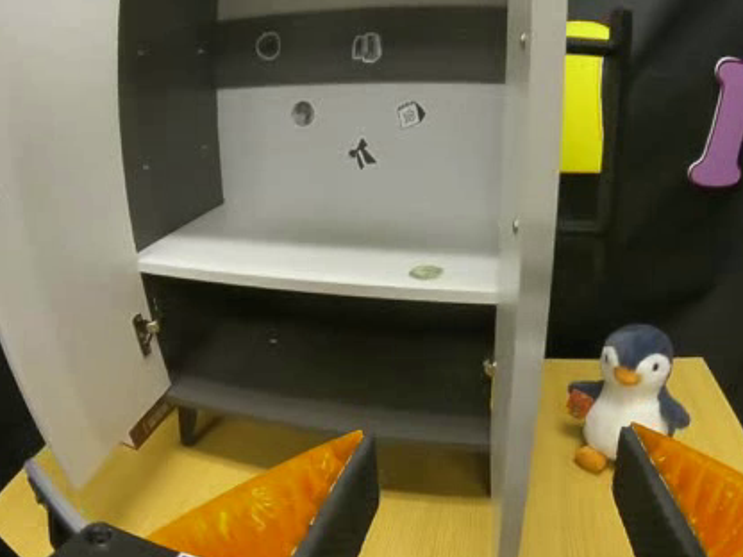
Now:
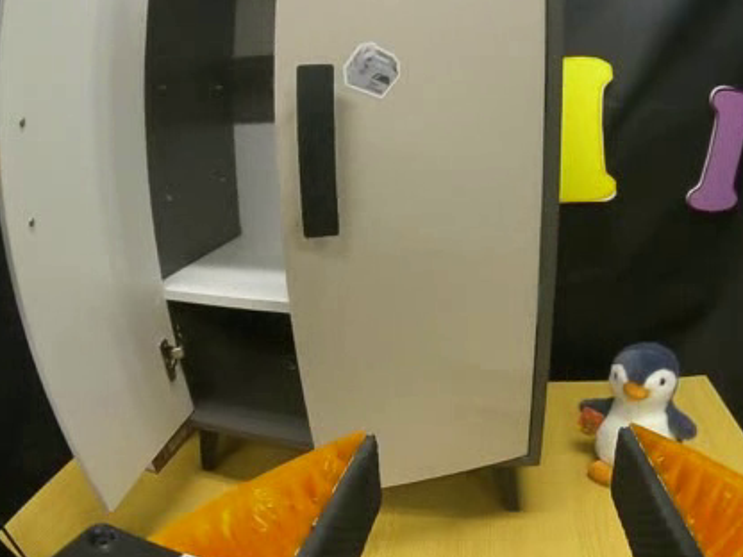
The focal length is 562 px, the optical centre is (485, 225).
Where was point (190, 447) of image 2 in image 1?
[168, 423]
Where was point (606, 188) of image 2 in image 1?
[606, 159]
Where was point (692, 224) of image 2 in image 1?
[692, 199]
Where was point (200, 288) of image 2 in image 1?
[178, 261]
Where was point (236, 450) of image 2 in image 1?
[216, 426]
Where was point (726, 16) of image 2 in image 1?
out of view
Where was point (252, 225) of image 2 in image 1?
[235, 195]
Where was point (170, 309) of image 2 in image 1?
[145, 283]
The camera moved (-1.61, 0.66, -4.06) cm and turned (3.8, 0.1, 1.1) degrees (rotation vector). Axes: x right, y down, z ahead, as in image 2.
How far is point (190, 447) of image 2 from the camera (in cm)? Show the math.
Same point in image 1: (168, 423)
Lens distortion: too large to triangulate
Estimated depth ≈ 77.5 cm
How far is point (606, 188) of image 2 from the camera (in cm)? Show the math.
Same point in image 1: (606, 159)
Lens distortion: too large to triangulate
Estimated depth ≈ 101.6 cm
